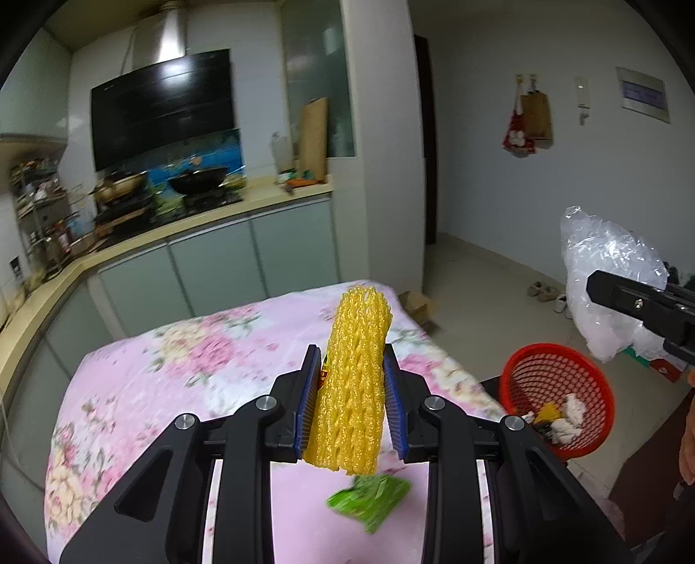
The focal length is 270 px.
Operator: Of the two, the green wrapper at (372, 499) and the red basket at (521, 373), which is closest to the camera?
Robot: the green wrapper
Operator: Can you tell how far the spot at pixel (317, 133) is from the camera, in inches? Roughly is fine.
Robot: about 41 inches
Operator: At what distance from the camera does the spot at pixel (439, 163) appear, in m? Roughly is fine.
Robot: about 2.13 meters
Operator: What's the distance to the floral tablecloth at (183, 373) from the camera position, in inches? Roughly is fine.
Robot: about 13 inches
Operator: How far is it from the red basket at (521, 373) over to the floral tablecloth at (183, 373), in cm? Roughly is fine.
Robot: about 53 centimeters
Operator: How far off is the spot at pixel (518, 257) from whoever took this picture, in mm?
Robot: about 1810 millimeters
